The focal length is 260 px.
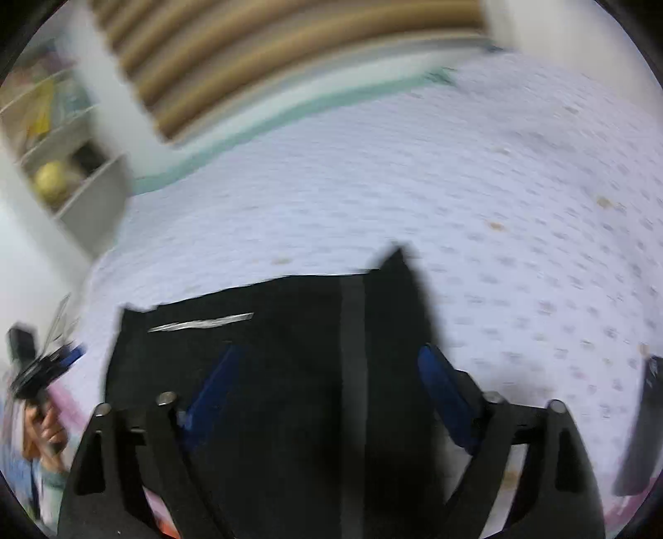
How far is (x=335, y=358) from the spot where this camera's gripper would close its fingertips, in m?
0.112

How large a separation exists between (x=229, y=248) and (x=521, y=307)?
21.84 inches

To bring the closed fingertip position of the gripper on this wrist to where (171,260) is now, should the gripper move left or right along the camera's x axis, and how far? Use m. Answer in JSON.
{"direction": "left", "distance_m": 0.459}

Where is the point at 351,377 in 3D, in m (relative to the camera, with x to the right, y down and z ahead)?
(0.018, 0.090, 0.219)

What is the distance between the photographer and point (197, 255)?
582mm

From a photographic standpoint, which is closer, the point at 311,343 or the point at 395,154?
the point at 311,343

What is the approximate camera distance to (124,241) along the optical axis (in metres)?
0.906

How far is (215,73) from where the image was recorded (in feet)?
2.134

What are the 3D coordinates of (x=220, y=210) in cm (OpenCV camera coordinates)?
(-31.9, -19.3, 67.1)

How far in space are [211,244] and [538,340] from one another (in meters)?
0.664

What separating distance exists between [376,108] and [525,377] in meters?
0.809

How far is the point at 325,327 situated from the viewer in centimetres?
25.8

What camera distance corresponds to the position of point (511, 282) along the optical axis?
0.258m

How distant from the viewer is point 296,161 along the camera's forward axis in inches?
26.59

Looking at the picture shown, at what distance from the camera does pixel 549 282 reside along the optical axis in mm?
231

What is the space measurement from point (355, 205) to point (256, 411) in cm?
38.7

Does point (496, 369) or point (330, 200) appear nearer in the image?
point (496, 369)

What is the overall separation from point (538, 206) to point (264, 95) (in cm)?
94.1

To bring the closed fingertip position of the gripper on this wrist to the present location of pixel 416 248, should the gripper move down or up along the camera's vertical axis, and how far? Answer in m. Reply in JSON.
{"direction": "up", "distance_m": 0.078}

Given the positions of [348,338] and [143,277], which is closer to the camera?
[348,338]

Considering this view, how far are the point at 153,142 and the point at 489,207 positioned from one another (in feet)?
4.388

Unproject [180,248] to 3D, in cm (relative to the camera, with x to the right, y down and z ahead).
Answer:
(-43.7, -8.4, 64.4)

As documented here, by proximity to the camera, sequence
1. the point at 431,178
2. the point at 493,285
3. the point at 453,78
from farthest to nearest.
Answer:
the point at 453,78
the point at 431,178
the point at 493,285

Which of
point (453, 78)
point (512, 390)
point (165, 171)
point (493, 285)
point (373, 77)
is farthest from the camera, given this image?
point (165, 171)

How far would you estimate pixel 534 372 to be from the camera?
0.191 metres

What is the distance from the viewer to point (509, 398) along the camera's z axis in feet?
0.621

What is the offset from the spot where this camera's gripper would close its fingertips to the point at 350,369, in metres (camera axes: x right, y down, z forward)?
(0.016, 0.048, 0.094)
